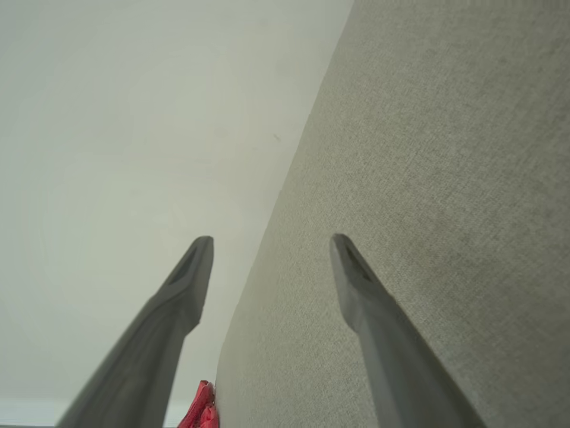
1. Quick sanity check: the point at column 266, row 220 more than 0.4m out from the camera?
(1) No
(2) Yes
(2)
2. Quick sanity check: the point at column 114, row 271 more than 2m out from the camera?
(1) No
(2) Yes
(1)
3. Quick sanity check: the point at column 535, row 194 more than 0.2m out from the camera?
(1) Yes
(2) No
(2)
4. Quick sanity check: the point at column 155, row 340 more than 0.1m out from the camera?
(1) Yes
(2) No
(2)
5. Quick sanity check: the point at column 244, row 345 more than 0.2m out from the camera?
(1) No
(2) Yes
(2)
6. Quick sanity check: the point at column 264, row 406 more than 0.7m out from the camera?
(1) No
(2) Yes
(1)
